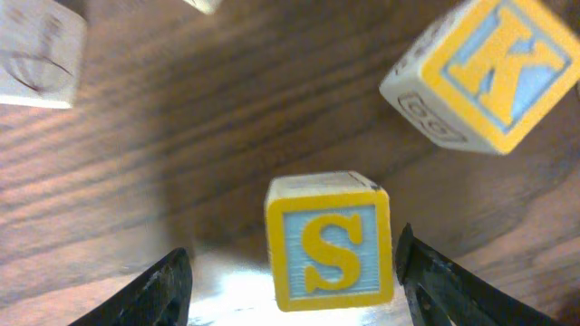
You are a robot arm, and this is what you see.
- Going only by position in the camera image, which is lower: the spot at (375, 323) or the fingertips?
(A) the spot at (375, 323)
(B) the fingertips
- (A)
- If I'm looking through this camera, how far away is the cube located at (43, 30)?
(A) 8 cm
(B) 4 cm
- (A)
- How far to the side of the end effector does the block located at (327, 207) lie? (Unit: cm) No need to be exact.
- right by 1 cm
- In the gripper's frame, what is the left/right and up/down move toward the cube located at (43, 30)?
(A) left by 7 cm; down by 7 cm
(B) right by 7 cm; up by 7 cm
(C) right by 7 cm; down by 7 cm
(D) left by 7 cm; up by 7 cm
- (D)
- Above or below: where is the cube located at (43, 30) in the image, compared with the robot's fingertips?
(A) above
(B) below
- (A)
